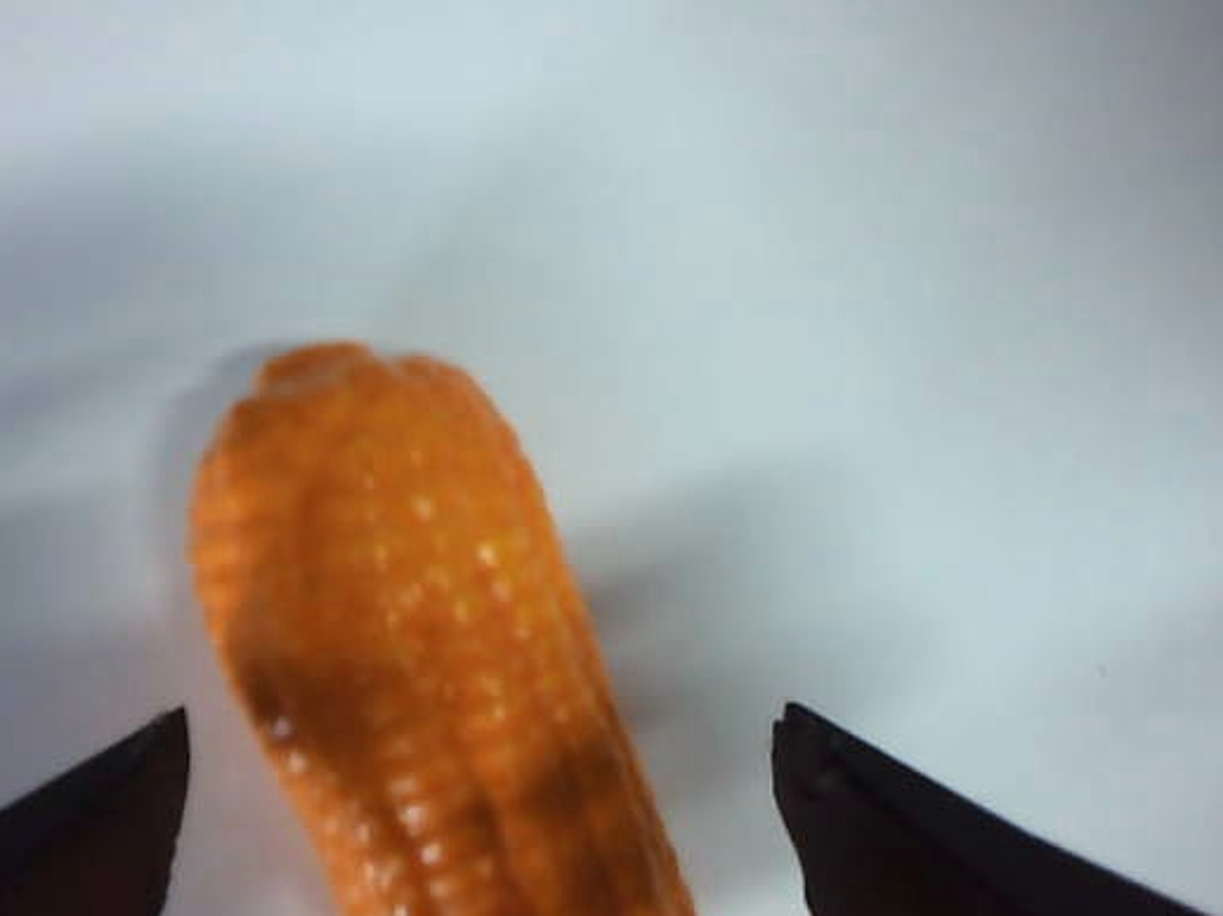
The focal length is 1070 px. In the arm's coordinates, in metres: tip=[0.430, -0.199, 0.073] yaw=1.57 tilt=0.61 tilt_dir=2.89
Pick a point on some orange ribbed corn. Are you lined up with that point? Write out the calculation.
Orange ribbed corn: pixel (447, 766)
Spot straight below the gripper: (484, 744)
Error right in the image ≈ -0.005 m
Error up in the image ≈ -0.003 m
Image right, in the arm's axes = (cos(yaw), sin(yaw)) = (cos(1.57), sin(1.57)) = (0.001, 1.000)
Image up, in the arm's axes = (-sin(yaw), cos(yaw)) = (-1.000, 0.001)
Move = error right × image right + error up × image up = -0.005 × (0.001, 1.000) + (-0.003) × (-1.000, 0.001) = (0.003, -0.005) m
New position = tip + move = (0.430, -0.199) + (0.003, -0.005) = (0.433, -0.204) m
Distance to move = √(0.003² + (-0.005)²) = 0.006 m
Lined up (within 0.02 m)? 0.006 < 0.02, so yes
